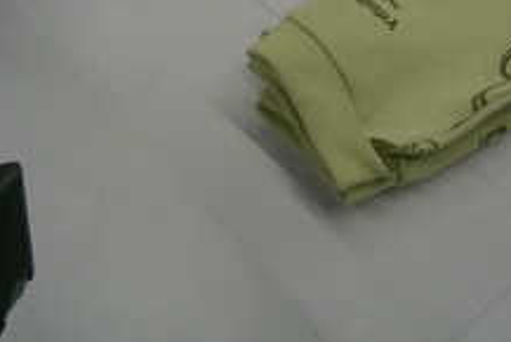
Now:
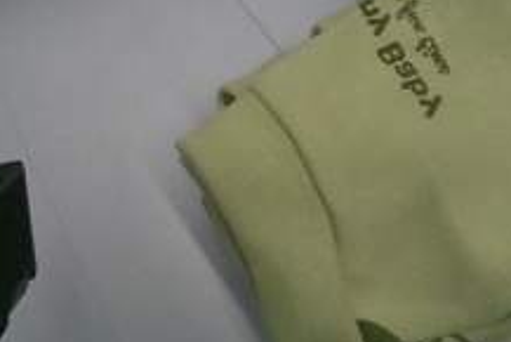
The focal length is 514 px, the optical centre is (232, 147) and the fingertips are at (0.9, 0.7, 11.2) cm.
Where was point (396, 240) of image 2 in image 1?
[383, 95]
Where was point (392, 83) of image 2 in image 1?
[367, 14]
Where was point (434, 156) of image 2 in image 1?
[398, 50]
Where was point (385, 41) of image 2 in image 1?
out of view
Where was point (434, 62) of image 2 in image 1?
[390, 3]
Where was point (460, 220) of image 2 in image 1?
[418, 84]
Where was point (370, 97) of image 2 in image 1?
[356, 21]
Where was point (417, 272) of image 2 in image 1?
[398, 113]
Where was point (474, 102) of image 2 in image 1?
[416, 21]
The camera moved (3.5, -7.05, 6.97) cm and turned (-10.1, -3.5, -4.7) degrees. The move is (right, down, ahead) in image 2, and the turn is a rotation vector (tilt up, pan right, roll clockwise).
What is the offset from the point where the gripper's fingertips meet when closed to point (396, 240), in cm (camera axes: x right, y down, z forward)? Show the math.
In image 1: (383, 95)
Lens distortion: small
Without the rotation = (383, 95) rotated by (10.1, 3.5, 4.7) degrees = (431, 14)
Disparity in y = 14 - 240 = -226 px
Pixels from centre = 14 - 147 = -133 px
Depth = (focal length · move down - pixels from centre · move ahead) / disparity = (514 · (-7.05) - (-133) · 6.97) / (-226) = (-3623.7 - (-927.01)) / (-226) = -2696.69 / (-226) = 11.9 cm
Right of the camera = (x - centre x) · depth / focal length = (396 - 232) · 11.9 / 514 = 3.8 cm
Down from the camera = (y - centre y) · depth / focal length = (240 - 147) · 11.9 / 514 = 2.2 cm
Offset = (right, down, depth) - fingertips = (3.8, 2.2, 11.9) - (0.9, 0.7, 11.2) = (2.9, 1.5, 0.7) cm
Is that point where the fingertips would close? maybe
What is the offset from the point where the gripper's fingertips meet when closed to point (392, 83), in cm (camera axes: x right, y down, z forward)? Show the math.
In image 1: (367, 14)
Lens distortion: small
Without the rotation = (367, 14) rotated by (10.1, 3.5, 4.7) degrees = (426, -78)
Disparity in y = -78 - 83 = -161 px
Pixels from centre = -78 - 147 = -225 px
Depth = (focal length · move down - pixels from centre · move ahead) / disparity = (514 · (-7.05) - (-225) · 6.97) / (-161) = (-3623.7 - (-1568.25)) / (-161) = -2055.45 / (-161) = 12.8 cm
Right of the camera = (x - centre x) · depth / focal length = (392 - 232) · 12.8 / 514 = 4.0 cm
Down from the camera = (y - centre y) · depth / focal length = (83 - 147) · 12.8 / 514 = -1.6 cm
Offset = (right, down, depth) - fingertips = (4.0, -1.6, 12.8) - (0.9, 0.7, 11.2) = (3.1, -2.3, 1.6) cm
Is that point where the fingertips would close? no
